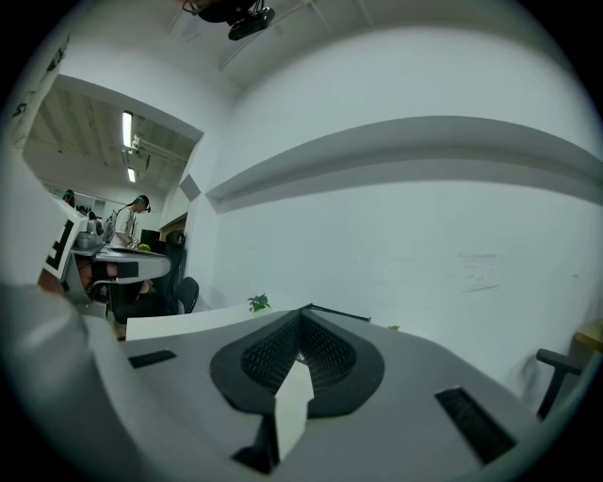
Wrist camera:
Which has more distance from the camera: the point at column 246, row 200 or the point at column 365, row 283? the point at column 246, row 200
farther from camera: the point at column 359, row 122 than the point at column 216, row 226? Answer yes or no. no
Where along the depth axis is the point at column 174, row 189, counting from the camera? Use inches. 112.0 in
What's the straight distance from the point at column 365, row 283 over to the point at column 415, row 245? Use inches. 8.5 in
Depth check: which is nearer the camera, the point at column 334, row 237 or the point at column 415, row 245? the point at column 415, row 245
